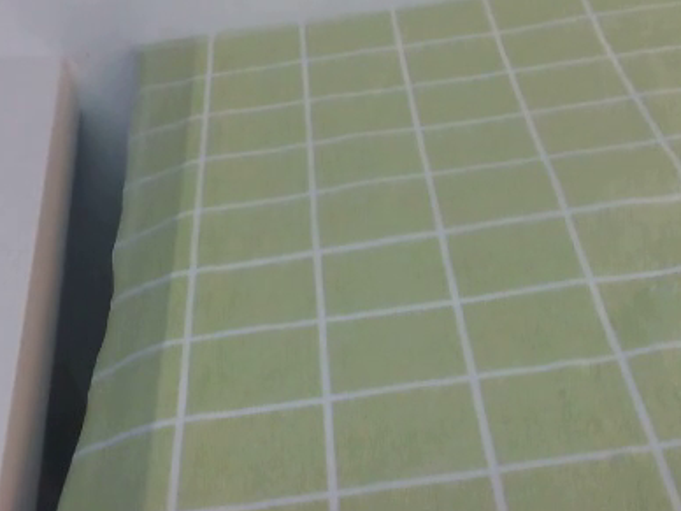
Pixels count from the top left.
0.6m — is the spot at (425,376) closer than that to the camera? Yes
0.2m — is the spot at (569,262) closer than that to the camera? No
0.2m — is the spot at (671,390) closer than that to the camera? No
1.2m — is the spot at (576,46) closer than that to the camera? Yes
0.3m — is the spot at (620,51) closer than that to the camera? No
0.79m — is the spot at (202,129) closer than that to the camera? Yes
